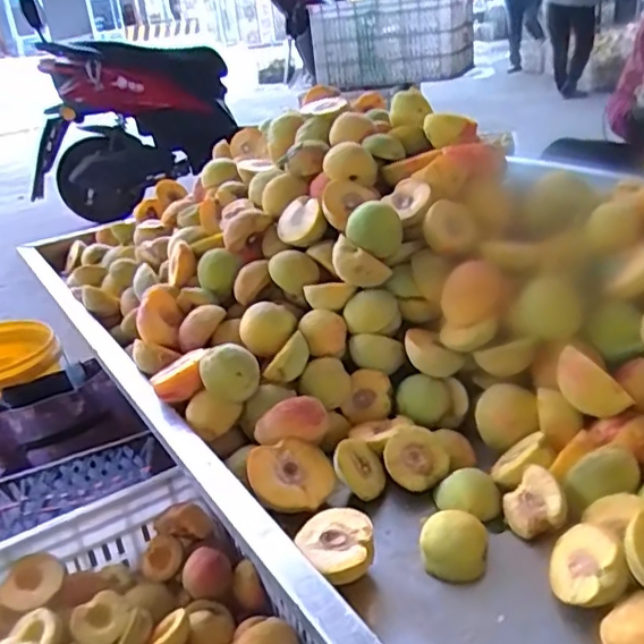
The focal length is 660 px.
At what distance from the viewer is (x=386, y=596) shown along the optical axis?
50.4 centimetres

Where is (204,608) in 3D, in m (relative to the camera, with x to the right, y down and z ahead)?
(-0.135, 0.328, 0.757)

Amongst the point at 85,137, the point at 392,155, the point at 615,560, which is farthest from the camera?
the point at 85,137

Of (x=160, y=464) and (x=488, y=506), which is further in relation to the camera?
(x=160, y=464)

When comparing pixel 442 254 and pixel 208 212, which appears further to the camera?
pixel 208 212

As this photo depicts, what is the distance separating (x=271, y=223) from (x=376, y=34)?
1615 millimetres

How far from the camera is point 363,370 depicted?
70.6 cm

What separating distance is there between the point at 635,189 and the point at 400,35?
5.540 feet

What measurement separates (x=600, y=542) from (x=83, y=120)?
268.4 cm

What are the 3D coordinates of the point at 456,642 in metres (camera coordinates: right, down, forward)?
(0.094, 0.224, 0.462)

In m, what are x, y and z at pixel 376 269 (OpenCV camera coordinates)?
(0.061, -0.058, 0.731)

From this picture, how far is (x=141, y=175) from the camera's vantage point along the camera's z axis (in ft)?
8.914

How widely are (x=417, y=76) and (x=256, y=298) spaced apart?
1.731 metres

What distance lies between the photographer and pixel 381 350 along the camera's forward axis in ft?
2.340

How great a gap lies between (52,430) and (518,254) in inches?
32.42

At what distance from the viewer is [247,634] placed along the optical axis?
2.285 ft

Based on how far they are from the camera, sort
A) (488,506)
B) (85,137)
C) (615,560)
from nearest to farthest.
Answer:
(615,560) → (488,506) → (85,137)

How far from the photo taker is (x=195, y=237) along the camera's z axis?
0.875 m

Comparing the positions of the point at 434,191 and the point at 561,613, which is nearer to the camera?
the point at 561,613

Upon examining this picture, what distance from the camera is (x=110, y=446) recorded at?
3.276ft

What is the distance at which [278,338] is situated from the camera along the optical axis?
732 millimetres

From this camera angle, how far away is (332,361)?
0.709 m

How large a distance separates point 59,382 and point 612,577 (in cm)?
95.3
